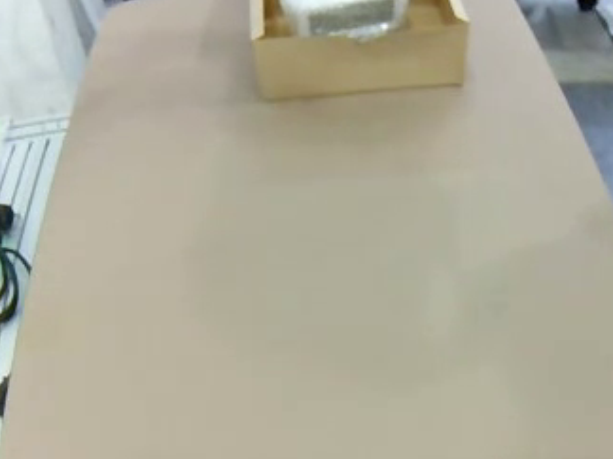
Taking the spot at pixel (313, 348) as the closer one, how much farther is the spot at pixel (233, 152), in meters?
0.174 m
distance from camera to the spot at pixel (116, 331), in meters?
0.612 m
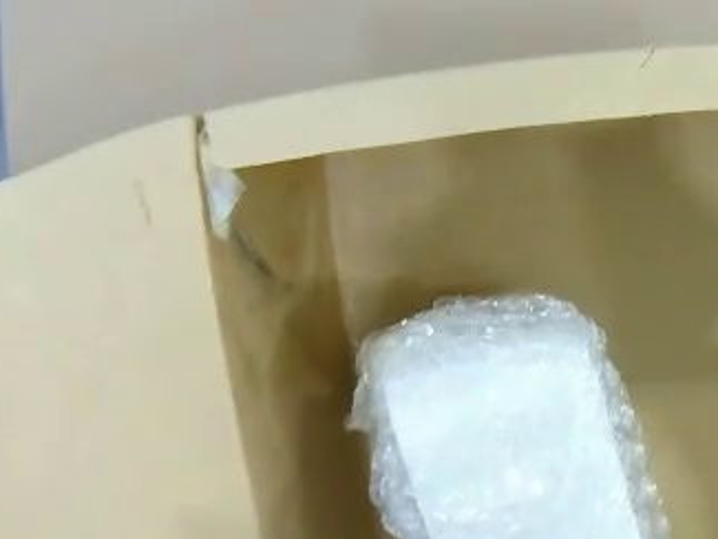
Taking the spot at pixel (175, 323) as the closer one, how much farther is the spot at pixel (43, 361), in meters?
0.030 m
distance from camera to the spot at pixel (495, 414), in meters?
0.166 m
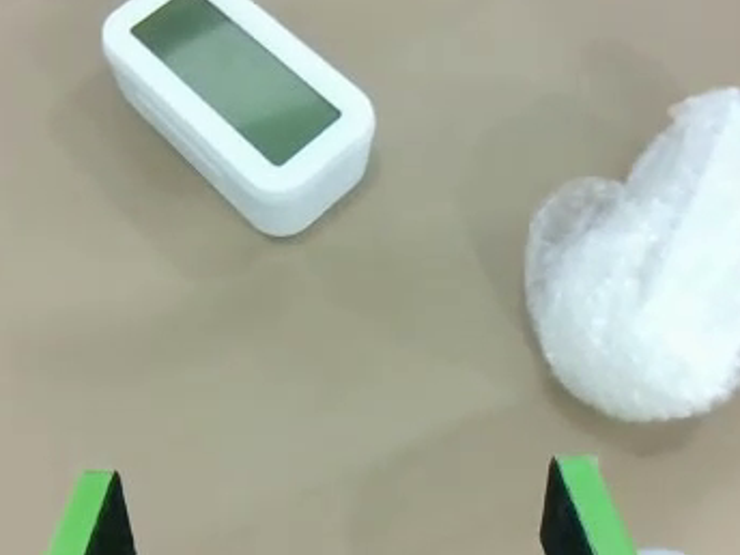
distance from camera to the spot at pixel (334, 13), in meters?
0.417 m
